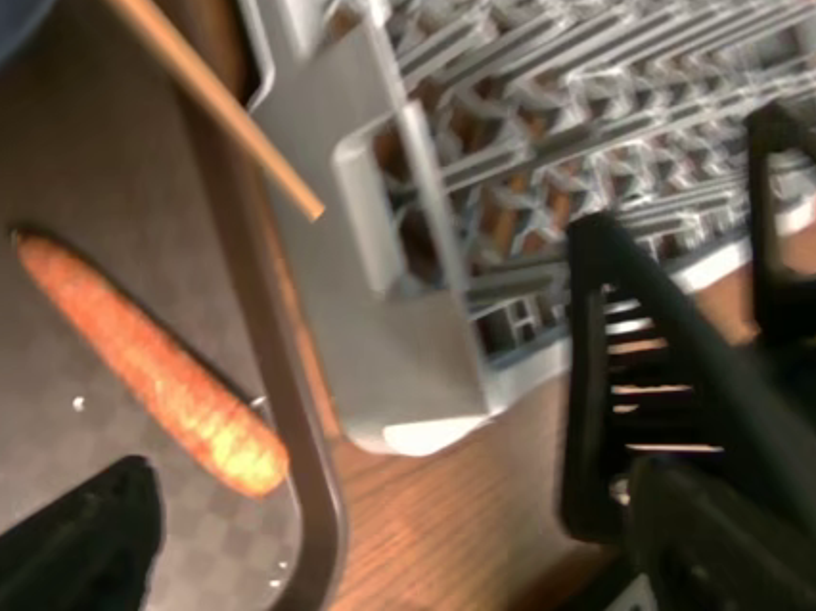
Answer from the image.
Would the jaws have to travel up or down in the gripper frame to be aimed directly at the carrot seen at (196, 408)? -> down
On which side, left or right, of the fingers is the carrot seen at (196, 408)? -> left
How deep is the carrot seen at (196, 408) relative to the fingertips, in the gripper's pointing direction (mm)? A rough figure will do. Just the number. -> 109
